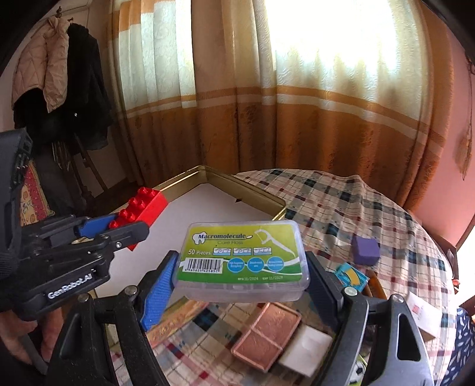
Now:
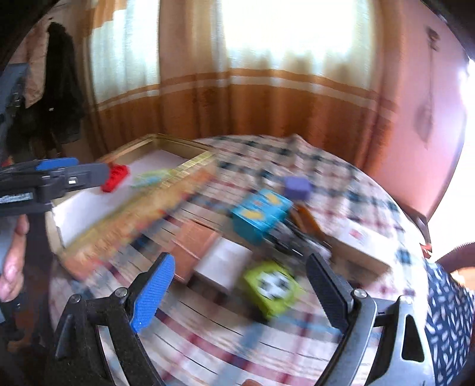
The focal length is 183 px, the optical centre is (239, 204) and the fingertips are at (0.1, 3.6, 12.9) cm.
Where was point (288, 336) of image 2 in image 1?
out of view
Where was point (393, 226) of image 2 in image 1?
[440, 289]
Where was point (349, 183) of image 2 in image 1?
[408, 239]
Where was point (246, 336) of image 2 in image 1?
out of view
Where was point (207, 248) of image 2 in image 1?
[290, 338]
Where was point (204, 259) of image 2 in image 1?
[287, 350]
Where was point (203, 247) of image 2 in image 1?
[284, 335]
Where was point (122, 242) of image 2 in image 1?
[185, 322]
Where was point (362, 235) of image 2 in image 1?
[420, 309]
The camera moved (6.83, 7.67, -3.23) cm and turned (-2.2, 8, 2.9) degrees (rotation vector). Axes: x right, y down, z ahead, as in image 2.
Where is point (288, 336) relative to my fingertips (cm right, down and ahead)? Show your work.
Same point in image 1: out of view, so can't triangulate
Estimated depth ≈ 12.1 cm
Right of the camera ≈ 4.1 cm
Down from the camera ≈ 11.2 cm
Offset = (right, down, depth) - fingertips = (4.1, 11.2, 12.1) - (0.1, 3.6, 12.9) = (4.0, 7.6, -0.8) cm
Between the fingers? no
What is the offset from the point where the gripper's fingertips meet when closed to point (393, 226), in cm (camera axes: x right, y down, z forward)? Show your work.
Same point in image 1: (440, 289)
Lens distortion: too large to triangulate
Estimated depth ≈ 20.1 cm
Right of the camera ≈ 23.3 cm
Down from the camera ≈ 3.3 cm
Offset = (right, down, depth) - fingertips = (23.3, 3.3, 20.1) - (0.1, 3.6, 12.9) = (23.2, -0.3, 7.2) cm
Between the fingers? no
